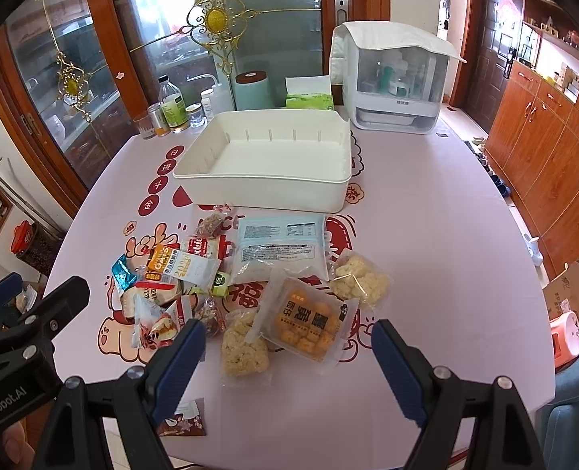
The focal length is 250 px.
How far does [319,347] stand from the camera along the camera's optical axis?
10.59 inches

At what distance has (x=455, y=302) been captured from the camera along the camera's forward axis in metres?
0.315

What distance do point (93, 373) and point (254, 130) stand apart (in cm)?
63.3

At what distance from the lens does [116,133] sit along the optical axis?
1450mm

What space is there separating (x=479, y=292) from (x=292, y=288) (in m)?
0.323

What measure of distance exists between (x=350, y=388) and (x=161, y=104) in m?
0.844

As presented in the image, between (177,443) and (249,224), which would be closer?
(177,443)

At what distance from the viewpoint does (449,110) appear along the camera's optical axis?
226.2cm

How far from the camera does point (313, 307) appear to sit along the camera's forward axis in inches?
11.30

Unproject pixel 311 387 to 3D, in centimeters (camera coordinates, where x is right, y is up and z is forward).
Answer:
(2.8, -19.4, 27.0)

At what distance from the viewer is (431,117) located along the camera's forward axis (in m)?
0.527

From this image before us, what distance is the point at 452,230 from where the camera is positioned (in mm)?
395

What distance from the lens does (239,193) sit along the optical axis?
1.384 ft

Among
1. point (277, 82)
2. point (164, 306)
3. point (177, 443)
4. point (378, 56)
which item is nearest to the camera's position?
point (177, 443)

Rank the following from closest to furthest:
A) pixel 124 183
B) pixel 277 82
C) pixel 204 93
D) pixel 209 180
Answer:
pixel 209 180, pixel 124 183, pixel 204 93, pixel 277 82

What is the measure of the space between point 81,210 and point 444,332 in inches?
35.85

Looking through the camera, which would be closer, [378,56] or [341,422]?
[341,422]

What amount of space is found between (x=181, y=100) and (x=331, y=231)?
24.42 inches

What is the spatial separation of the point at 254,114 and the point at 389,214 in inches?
14.85

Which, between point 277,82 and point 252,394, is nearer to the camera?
point 252,394

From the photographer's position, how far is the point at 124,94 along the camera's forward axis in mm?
605

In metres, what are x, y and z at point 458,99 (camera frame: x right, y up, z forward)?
(2.154, 1.813, 2.255)

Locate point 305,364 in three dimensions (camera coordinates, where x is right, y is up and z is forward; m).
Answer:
(0.021, -0.169, 0.289)
